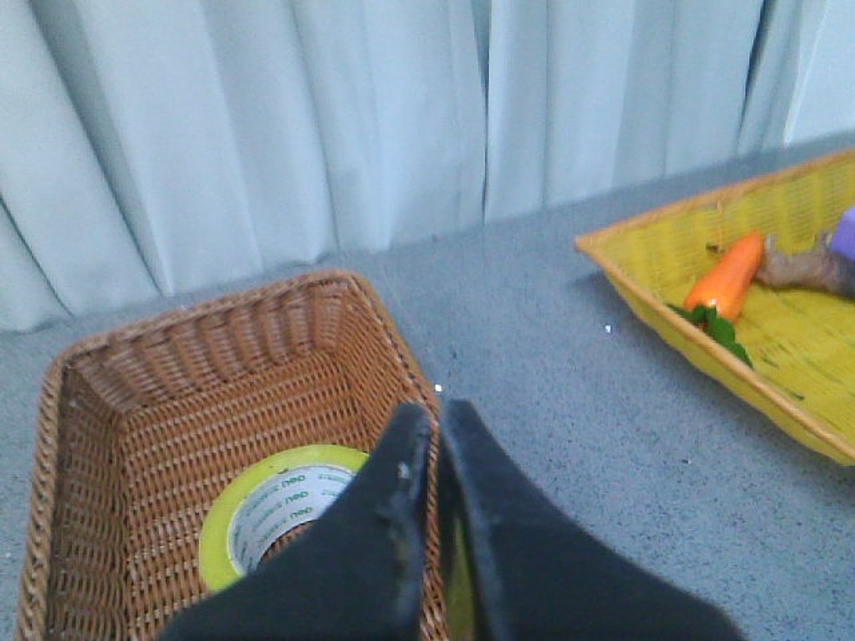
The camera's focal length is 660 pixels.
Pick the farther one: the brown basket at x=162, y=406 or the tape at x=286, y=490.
brown basket

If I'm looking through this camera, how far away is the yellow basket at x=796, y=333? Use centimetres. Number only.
54.4

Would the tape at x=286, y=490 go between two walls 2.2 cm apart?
no

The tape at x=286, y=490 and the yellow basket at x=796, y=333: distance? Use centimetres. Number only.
42.4

